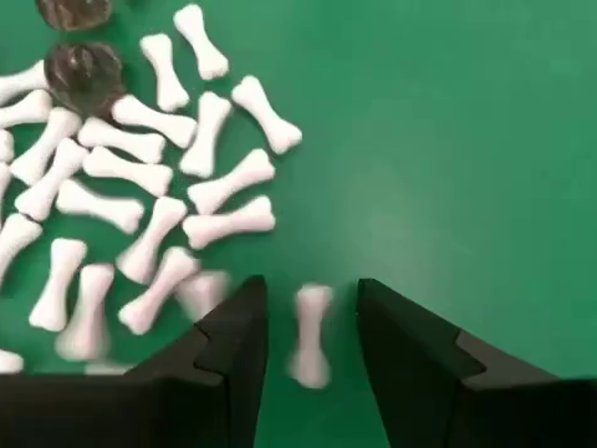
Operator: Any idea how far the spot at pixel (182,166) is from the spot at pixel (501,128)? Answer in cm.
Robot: 9.9 cm
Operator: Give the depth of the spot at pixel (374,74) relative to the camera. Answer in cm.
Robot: 13.0 cm
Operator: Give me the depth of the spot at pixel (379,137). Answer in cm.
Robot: 12.6 cm
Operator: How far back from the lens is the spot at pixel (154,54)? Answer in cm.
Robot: 12.2 cm
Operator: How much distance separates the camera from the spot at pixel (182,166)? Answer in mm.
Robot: 116 mm
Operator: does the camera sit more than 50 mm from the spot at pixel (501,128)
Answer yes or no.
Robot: yes
